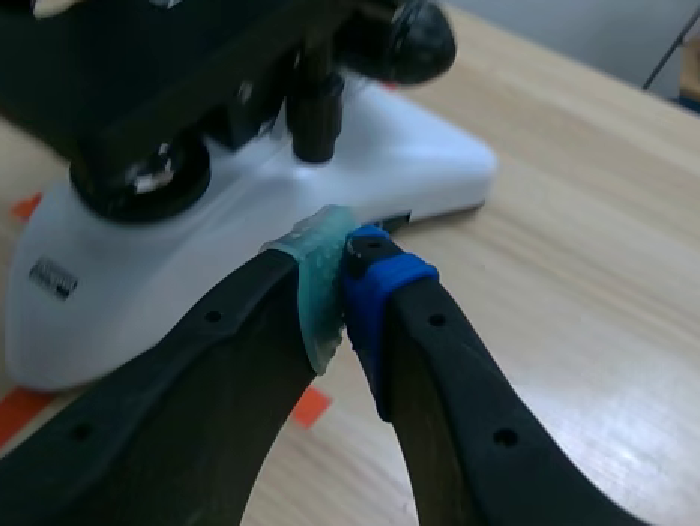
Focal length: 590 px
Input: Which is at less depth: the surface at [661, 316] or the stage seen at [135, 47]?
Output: The stage seen at [135, 47]
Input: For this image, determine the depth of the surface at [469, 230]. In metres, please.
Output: 0.393 m
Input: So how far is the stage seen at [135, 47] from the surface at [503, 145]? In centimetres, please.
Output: 32.0 cm
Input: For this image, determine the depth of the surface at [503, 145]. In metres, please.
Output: 0.444 m
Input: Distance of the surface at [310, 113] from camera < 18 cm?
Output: Nope
